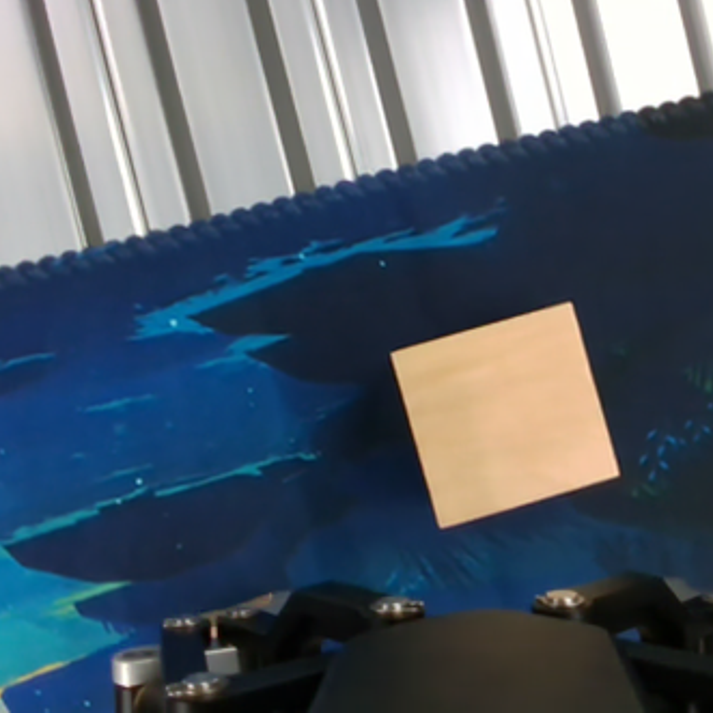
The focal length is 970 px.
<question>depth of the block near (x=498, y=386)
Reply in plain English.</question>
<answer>The depth of the block near (x=498, y=386) is 31.2 cm.</answer>
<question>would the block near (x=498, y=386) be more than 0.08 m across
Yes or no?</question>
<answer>no</answer>
